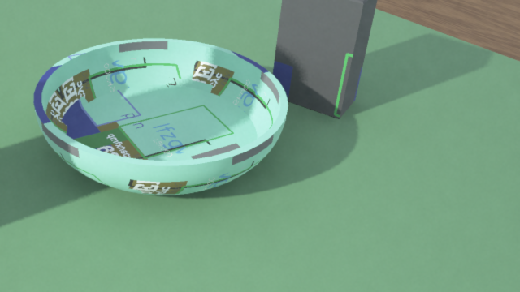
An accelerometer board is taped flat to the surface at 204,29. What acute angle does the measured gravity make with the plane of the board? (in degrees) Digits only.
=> 90
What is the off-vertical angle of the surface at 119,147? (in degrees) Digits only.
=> 90
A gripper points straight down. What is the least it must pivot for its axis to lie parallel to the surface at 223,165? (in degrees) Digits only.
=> 5
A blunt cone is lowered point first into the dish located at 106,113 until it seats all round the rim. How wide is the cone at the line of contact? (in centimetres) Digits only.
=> 10.7
